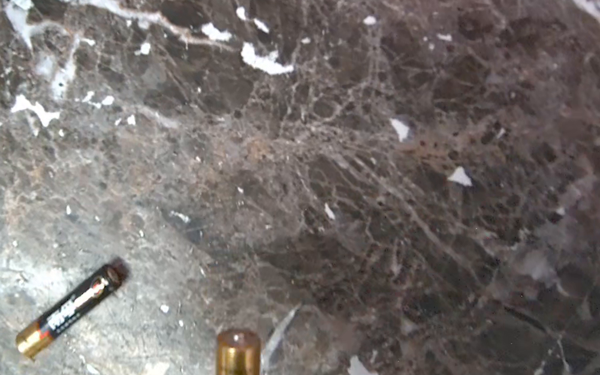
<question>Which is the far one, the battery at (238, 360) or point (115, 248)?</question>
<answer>point (115, 248)</answer>
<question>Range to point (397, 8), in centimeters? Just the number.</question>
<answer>16.5</answer>
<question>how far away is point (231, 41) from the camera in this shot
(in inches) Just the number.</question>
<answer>6.2</answer>
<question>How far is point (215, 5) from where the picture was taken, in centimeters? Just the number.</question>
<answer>15.6</answer>
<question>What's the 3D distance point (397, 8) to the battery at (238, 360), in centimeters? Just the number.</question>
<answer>13.6</answer>
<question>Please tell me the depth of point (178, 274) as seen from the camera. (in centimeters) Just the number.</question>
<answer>15.2</answer>
